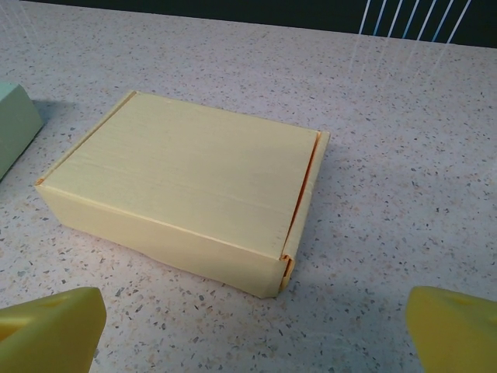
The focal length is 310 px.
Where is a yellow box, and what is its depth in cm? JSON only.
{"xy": [185, 179], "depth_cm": 17.3}
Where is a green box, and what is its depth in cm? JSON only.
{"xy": [14, 116], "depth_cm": 23.2}
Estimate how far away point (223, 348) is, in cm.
15.6
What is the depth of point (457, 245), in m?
0.197
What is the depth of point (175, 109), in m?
0.215
